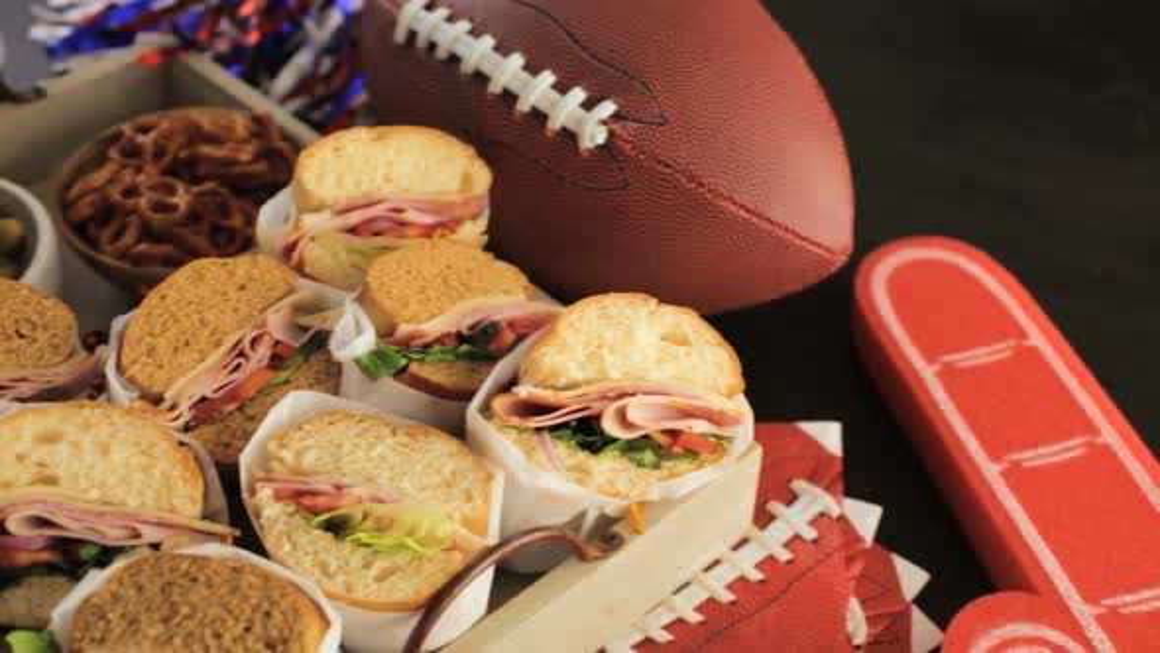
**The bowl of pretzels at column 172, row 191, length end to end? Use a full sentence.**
The true length of the bowl of pretzels at column 172, row 191, not its pixel size, is 11.1 cm.

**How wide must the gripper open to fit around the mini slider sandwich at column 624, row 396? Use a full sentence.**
In reality, the mini slider sandwich at column 624, row 396 is 9.8 cm wide.

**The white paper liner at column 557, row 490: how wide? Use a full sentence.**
The real-world width of the white paper liner at column 557, row 490 is close to 9.7 cm.

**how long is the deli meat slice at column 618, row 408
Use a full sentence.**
Judging from the image, the deli meat slice at column 618, row 408 is about 9.6 cm long.

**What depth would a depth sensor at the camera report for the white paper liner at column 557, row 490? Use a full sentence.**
The white paper liner at column 557, row 490 lies at roughly 80.5 cm from the camera.

